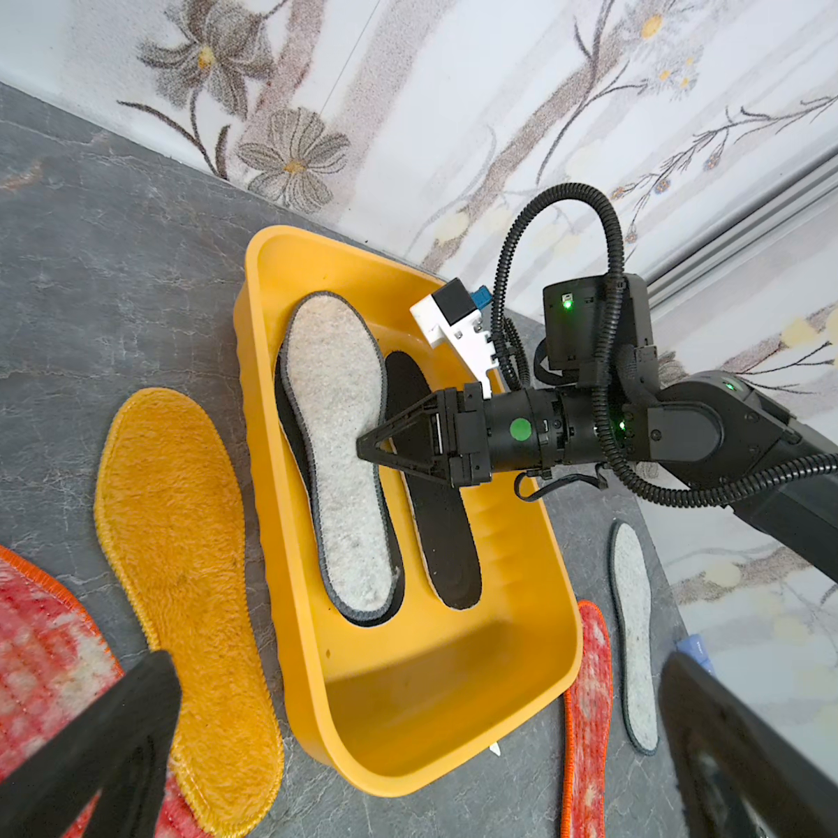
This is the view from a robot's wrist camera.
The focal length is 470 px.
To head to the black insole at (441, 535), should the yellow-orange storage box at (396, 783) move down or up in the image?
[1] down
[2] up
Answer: 2
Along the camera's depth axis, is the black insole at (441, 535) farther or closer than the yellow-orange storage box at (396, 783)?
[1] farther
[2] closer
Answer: 1
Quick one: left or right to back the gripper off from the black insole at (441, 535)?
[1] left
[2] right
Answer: 1
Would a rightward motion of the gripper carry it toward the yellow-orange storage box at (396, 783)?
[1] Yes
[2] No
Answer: 2
